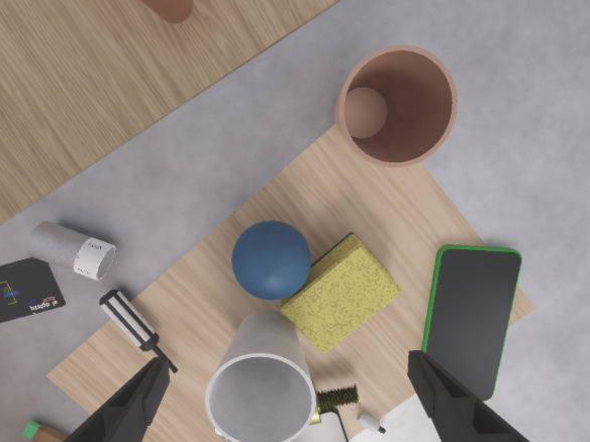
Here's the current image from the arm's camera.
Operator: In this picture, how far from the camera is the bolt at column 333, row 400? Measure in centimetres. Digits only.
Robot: 37.3
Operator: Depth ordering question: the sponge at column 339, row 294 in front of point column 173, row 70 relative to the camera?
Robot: Yes.
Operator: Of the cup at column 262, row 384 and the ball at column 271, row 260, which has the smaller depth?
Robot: ball
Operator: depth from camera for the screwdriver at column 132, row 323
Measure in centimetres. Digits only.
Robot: 35.8
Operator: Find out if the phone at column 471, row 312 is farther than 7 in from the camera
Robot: Yes.
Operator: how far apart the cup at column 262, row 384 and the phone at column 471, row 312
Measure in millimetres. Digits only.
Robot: 207
